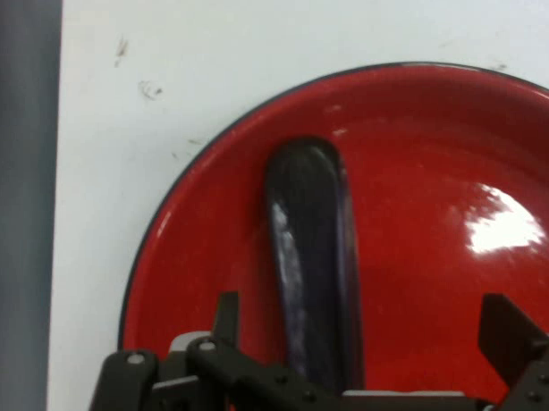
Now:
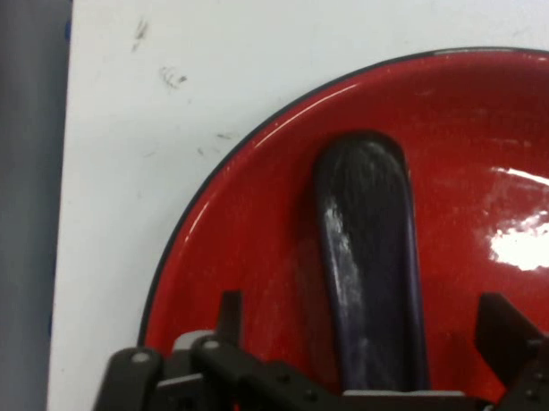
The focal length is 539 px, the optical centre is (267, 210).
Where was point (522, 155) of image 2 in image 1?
[444, 154]
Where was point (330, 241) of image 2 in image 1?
[277, 231]
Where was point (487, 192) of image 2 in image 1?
[415, 187]
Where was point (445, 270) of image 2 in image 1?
[378, 253]
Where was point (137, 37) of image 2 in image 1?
[118, 54]
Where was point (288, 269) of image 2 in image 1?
[248, 256]
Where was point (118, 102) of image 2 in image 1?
[102, 112]
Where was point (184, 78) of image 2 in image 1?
[160, 90]
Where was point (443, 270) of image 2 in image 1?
[376, 253]
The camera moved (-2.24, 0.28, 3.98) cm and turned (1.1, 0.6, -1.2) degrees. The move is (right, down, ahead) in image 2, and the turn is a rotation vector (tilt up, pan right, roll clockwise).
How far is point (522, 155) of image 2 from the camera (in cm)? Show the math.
Match in image 1: (444, 154)
Lens distortion: small
Without the rotation = (444, 154) rotated by (-1.1, -0.6, 1.2) degrees = (438, 168)
Parallax in x = 438 - 522 = -84 px
Pixels from centre = 438 - 267 = 171 px
Depth = (focal length * move right - pixels from centre * move ahead) / parallax = (539 * (-2.24) - 171 * 3.98) / (-84) = (-1207.36 - 680.58) / (-84) = -1887.94 / (-84) = 22.5 cm
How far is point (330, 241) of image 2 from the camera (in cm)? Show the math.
Match in image 1: (277, 231)
Lens distortion: small
Without the rotation = (277, 231) rotated by (-1.1, -0.6, 1.2) degrees = (271, 242)
Parallax in x = 271 - 330 = -59 px
Pixels from centre = 271 - 267 = 4 px
Depth = (focal length * move right - pixels from centre * move ahead) / parallax = (539 * (-2.24) - 4 * 3.98) / (-59) = (-1207.36 - 15.92) / (-59) = -1223.28 / (-59) = 20.7 cm
